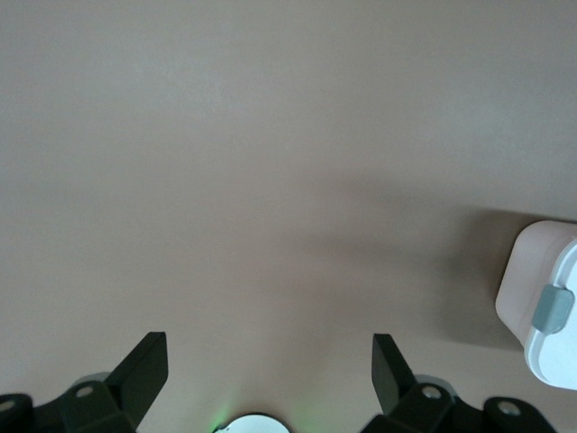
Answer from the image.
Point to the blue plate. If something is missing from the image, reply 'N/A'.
N/A
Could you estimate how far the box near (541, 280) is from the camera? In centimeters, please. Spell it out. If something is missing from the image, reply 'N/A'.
forty-nine centimetres
